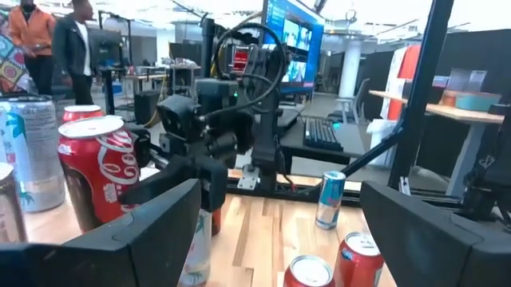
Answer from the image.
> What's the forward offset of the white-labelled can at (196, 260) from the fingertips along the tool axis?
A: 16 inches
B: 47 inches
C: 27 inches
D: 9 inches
D
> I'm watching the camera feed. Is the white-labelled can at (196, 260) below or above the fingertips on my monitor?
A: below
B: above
A
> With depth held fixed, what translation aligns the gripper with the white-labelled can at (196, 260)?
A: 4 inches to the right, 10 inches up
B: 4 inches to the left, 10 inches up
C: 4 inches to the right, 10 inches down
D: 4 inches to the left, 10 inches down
D
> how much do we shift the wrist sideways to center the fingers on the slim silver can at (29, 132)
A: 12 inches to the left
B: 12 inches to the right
A
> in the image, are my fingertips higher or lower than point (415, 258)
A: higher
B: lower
A
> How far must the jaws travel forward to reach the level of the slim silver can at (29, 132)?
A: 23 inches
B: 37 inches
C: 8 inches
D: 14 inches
C
